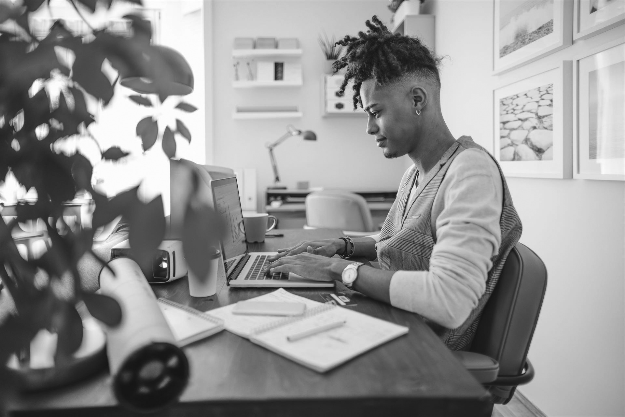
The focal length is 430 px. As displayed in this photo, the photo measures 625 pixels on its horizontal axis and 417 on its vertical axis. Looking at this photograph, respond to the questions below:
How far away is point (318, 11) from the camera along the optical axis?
4066 millimetres

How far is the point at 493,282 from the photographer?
3.34 ft

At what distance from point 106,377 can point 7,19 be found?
481mm

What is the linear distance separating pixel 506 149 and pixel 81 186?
222 cm

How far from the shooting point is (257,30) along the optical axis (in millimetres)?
4059

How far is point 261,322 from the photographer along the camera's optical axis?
0.80 meters

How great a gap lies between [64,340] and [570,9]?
2.00 meters

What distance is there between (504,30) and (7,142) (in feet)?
7.75

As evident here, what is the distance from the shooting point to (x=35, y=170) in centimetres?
29

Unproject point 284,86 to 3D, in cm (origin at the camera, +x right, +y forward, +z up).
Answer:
(-26, 405, 114)

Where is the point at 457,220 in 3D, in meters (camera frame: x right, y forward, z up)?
(0.31, 0.91, -0.03)

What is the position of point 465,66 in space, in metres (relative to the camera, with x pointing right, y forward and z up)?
(0.97, 2.74, 0.89)

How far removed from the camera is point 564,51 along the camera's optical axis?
172cm

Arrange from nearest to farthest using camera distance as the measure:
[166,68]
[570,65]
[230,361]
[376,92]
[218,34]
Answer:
[166,68], [230,361], [376,92], [570,65], [218,34]

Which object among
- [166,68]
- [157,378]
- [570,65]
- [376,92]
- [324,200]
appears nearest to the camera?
[166,68]

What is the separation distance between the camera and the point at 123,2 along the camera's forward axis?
0.27 metres

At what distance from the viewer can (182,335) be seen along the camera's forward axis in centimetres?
71

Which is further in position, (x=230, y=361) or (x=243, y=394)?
(x=230, y=361)

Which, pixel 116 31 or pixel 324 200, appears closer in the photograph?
pixel 116 31

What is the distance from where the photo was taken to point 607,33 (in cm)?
147

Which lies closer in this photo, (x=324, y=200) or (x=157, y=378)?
(x=157, y=378)

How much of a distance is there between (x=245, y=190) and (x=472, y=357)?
3211 mm

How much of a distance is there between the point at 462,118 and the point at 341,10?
1.92m
